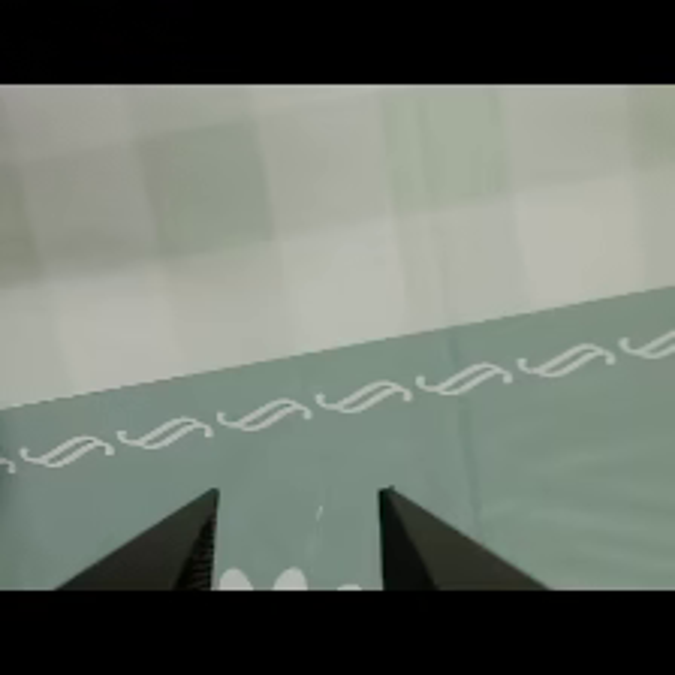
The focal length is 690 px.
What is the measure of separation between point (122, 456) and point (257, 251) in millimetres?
89

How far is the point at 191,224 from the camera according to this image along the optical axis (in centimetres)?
23.9

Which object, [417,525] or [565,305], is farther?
[565,305]

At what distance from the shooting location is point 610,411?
0.827 feet

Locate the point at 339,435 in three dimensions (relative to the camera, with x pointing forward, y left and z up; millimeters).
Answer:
(252, -17, -22)

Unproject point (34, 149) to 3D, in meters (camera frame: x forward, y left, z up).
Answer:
(0.233, 0.087, 0.076)

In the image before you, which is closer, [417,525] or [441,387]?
[417,525]

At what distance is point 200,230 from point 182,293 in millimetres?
23

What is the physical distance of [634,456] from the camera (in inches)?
10.02

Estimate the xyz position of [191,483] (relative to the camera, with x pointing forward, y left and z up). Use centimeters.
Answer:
(25.4, 3.7, -4.0)

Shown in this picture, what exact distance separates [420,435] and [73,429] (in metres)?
0.126

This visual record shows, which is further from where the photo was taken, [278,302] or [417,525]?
[278,302]

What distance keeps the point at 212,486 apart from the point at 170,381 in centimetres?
4.2

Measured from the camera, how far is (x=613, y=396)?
0.251 metres

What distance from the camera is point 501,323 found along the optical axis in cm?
24.7

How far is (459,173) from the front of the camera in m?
0.237

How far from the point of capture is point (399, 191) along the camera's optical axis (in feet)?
0.780

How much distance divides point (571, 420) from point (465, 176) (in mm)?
96

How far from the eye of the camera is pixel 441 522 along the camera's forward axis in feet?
0.553

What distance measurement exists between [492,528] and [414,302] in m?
0.089

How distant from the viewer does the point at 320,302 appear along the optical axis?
24.4cm
